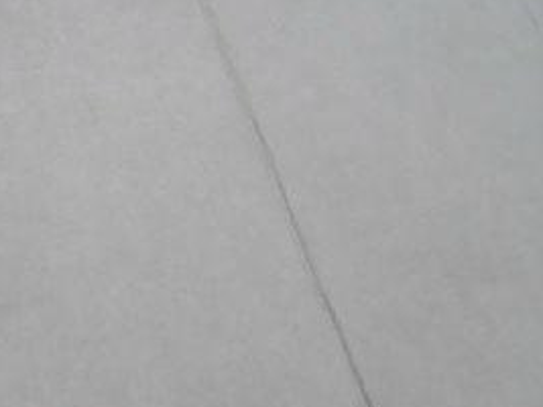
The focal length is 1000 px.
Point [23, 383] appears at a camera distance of 236 millimeters.
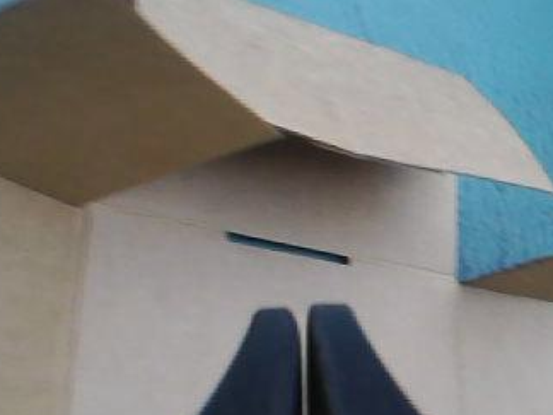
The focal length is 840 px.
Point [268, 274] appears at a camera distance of 350 millimeters.
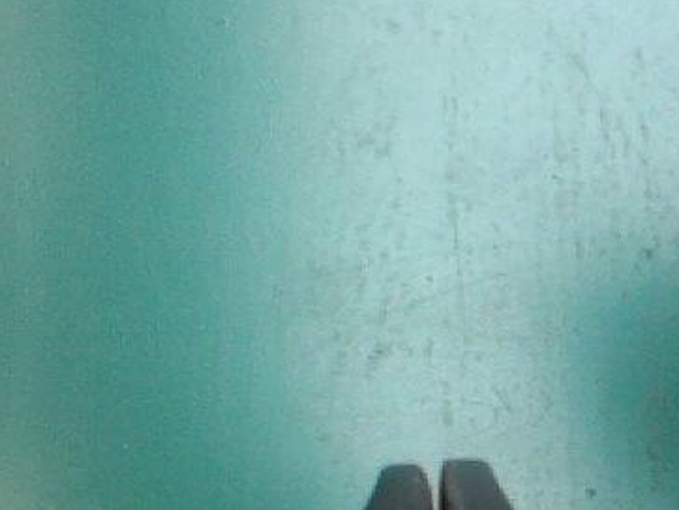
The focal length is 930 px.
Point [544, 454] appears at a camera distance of 324 millimeters.
